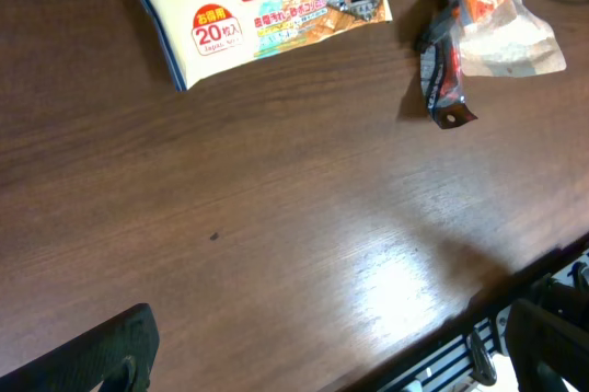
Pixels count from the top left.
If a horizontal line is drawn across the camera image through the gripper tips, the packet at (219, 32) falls above it.
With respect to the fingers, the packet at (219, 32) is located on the left.
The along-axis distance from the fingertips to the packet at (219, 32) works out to 24.2 centimeters.
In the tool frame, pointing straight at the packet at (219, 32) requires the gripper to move up.
